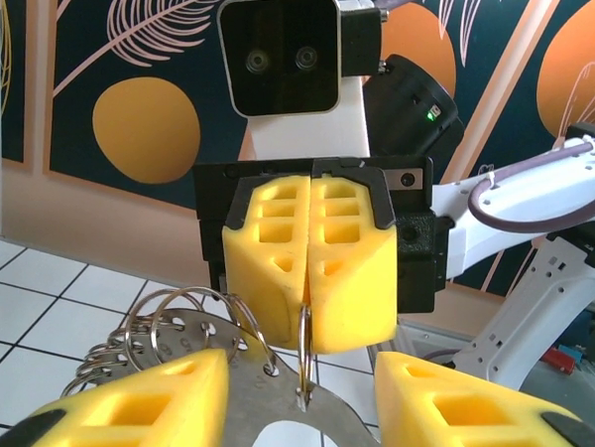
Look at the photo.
- Find the depth of the spot at pixel (11, 440).
- Approx. 0.057 m
- The spot at pixel (350, 185) is how far from the camera?
- Approx. 0.135 m
- How far off is the spot at pixel (11, 440) from the spot at pixel (466, 173)?
- Approx. 0.730 m
- How far is the spot at pixel (71, 262) from where the picture was taken?
- Approx. 0.645 m
- Give the depth of the spot at pixel (12, 277) relative to the camera.
- Approx. 0.574 m
